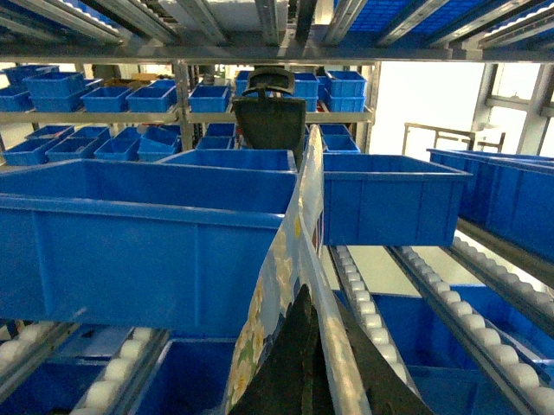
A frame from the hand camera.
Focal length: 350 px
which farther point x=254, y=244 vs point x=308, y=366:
point x=254, y=244
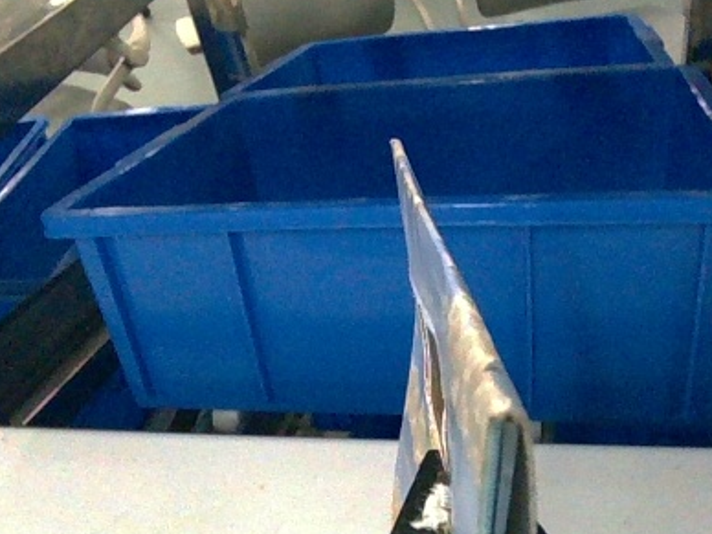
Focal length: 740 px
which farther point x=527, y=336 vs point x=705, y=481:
point x=527, y=336
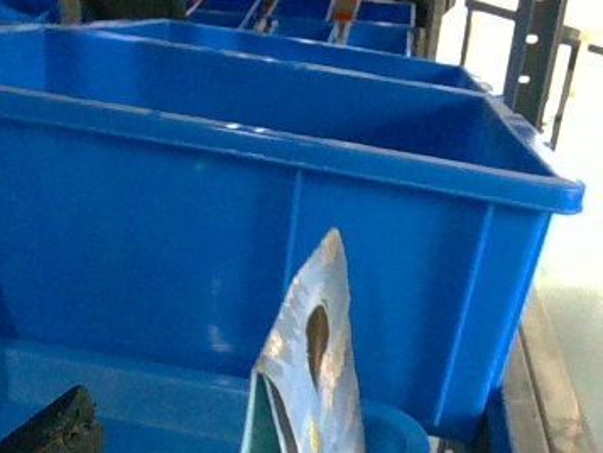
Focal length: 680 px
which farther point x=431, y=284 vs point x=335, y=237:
point x=431, y=284
